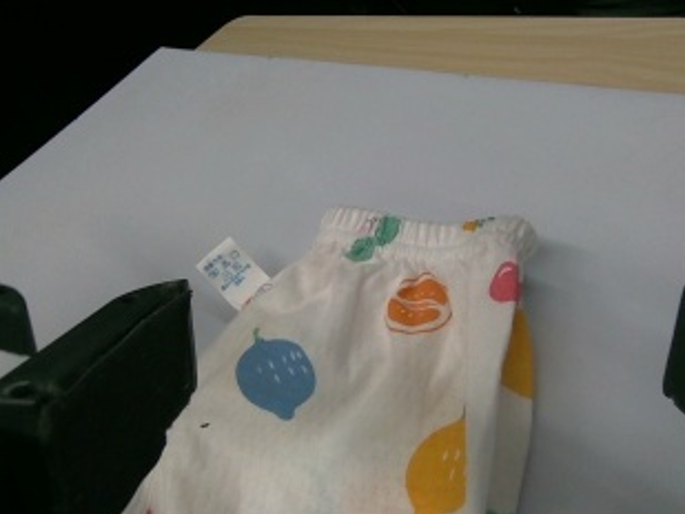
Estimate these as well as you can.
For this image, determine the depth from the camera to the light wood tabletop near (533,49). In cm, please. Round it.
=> 32 cm
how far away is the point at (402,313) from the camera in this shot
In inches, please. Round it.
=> 7 in
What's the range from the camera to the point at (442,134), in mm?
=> 264 mm
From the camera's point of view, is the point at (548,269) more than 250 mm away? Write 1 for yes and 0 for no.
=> 0
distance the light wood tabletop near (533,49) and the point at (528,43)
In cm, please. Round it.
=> 1 cm
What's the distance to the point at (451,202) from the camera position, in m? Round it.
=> 0.23 m
